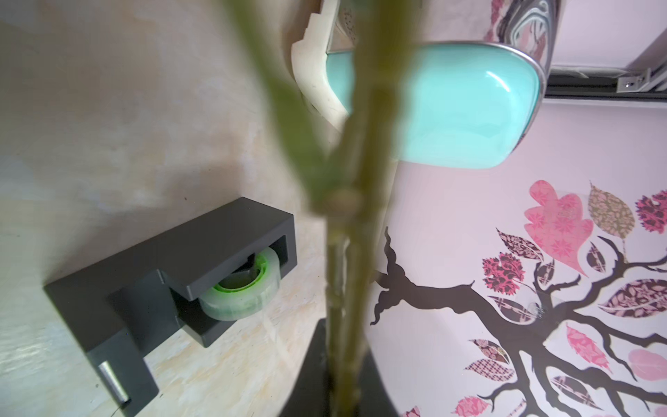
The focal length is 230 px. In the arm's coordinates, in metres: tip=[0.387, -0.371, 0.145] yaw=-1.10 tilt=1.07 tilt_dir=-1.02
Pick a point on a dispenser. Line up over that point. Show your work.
Dispenser: at (172, 289)
Going straight down, the gripper lands at: (222, 274)
Error right in the image: about -0.016 m
Error up in the image: about -0.007 m
Image right, in the arm's axes = (cos(yaw), sin(yaw)) = (cos(-1.10), sin(-1.10)) = (0.454, -0.891)
Image up, in the arm's axes = (-sin(yaw), cos(yaw)) = (0.891, 0.454)
Move = error right * image right + error up * image up = -0.016 * (0.454, -0.891) + (-0.007) * (0.891, 0.454) = (-0.014, 0.011) m
New position = tip + move = (0.387, -0.371) + (-0.014, 0.011) = (0.373, -0.360) m
Distance to move = sqrt((-0.014)^2 + 0.011^2) = 0.018 m
Lined up before the move (within 0.02 m)? 0.018 < 0.02, so yes
